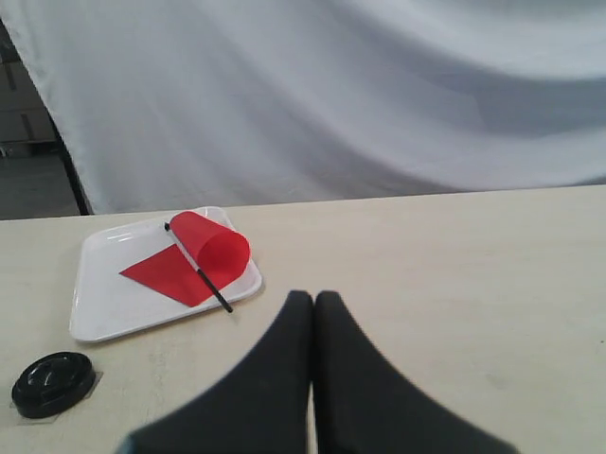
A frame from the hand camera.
lens-to-spot at (473, 366) distance (centimeters):
38.7
the spot at (295, 240) depth estimate (centimeters):
61.3
depth reading for the spot at (46, 427) (centimeters):
37.0
closer to viewer the spot at (561, 357) vs the spot at (362, 393):
spot at (362, 393)
the spot at (187, 375) distance to camera (centimeters):
40.9
camera depth of the spot at (449, 269) (centimeters):
52.0
